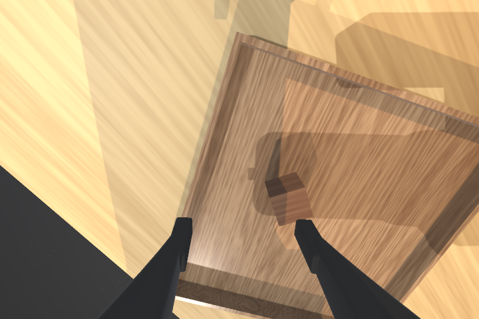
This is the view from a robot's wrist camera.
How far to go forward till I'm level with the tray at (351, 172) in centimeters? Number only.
5.5
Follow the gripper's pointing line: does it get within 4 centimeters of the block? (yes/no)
yes
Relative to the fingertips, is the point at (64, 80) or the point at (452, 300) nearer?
point at (64, 80)
